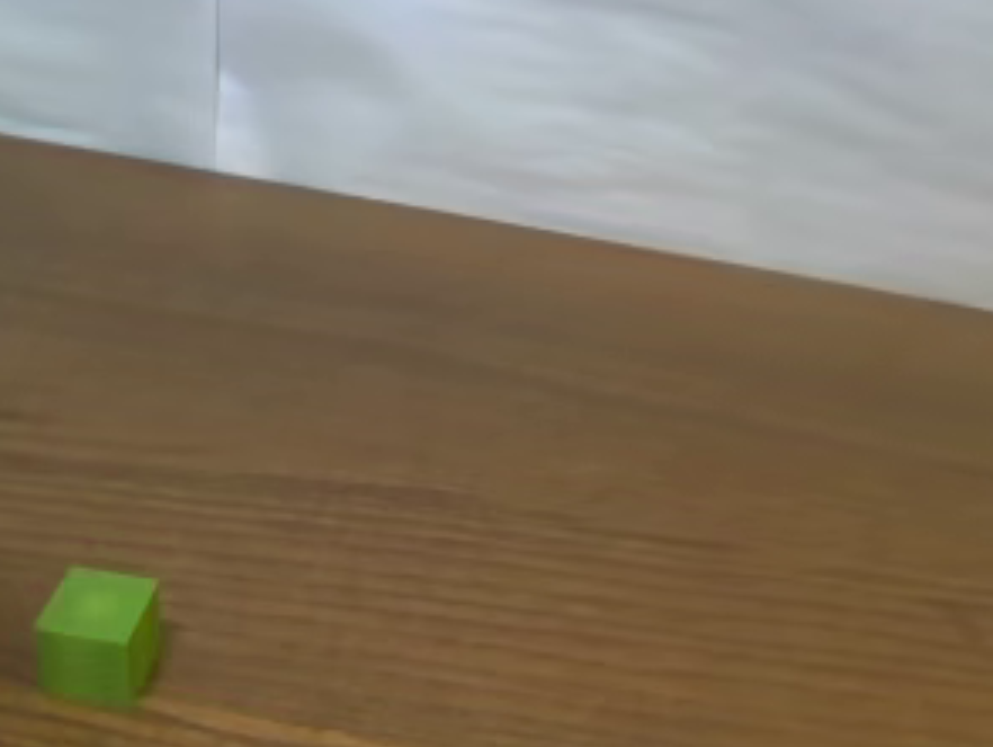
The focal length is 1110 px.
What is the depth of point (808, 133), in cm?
59.4
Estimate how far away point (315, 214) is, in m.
0.614
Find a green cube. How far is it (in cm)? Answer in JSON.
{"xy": [103, 613], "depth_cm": 31.1}
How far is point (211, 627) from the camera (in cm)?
34.2
